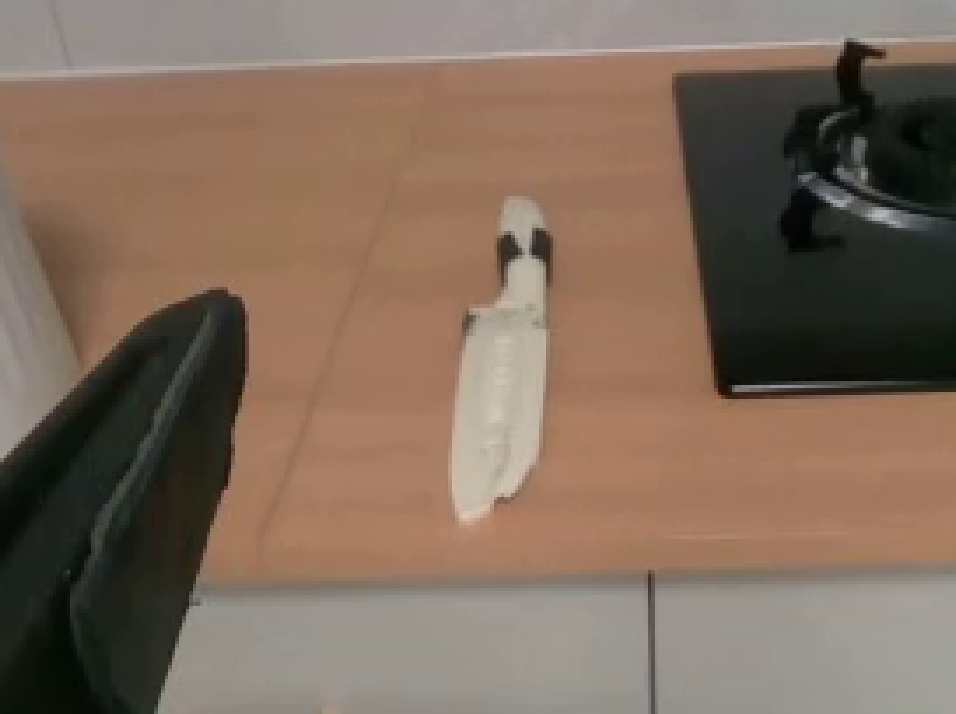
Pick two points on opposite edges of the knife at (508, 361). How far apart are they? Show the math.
Actual size ≈ 3.9 cm
Opposite edges: (460, 357), (548, 365)
Size in the image = √((548 − 460)² + (365 − 357)²) = 88 px
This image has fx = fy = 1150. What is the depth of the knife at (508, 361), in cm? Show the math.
Distance = focal length × actual size ÷ size in the image = 1150 × 3.9 ÷ 88 = 51.0 cm
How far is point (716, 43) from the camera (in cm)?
94.5
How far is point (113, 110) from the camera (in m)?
0.803
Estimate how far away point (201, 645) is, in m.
0.511
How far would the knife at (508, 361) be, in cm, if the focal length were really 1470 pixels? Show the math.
Distance = focal length × actual size ÷ size in the image = 1470 × 3.9 ÷ 88 = 65.1 cm
